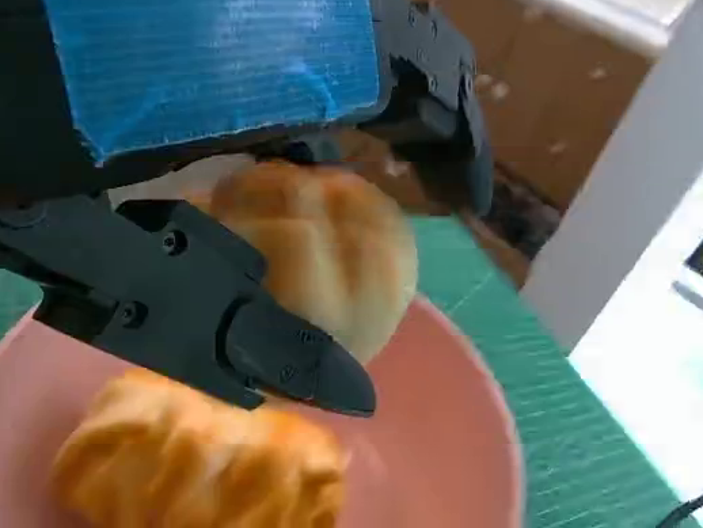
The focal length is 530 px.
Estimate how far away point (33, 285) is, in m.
0.32
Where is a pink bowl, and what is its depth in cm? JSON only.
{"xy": [434, 463], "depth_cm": 24.7}
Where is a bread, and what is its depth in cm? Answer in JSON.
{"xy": [160, 456], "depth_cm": 19.1}
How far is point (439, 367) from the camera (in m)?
0.27
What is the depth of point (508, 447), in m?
0.22
